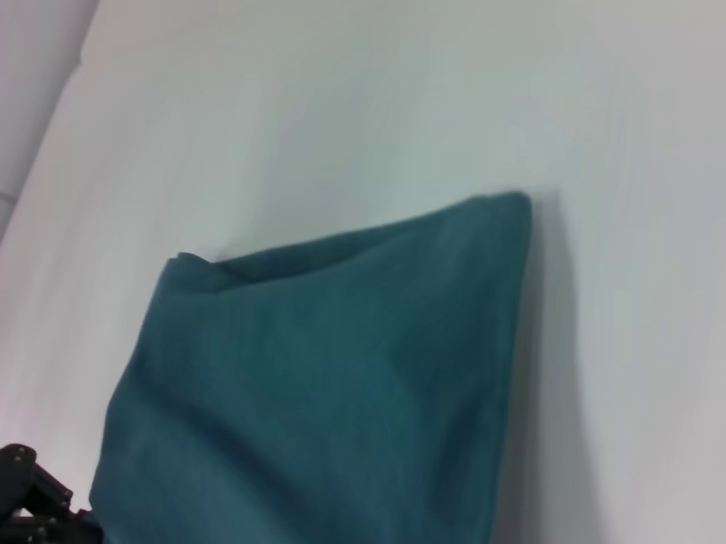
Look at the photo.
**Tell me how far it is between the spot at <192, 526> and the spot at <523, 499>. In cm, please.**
They're about 14.7 centimetres apart.

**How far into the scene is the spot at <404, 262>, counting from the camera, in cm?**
32.1 centimetres.

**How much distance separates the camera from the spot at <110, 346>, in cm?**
It's roughly 54.1 centimetres from the lens.

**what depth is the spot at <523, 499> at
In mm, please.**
About 284 millimetres from the camera.

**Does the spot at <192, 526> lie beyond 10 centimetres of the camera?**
yes

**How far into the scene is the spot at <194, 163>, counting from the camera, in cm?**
The camera is 55.0 centimetres from the spot at <194, 163>.

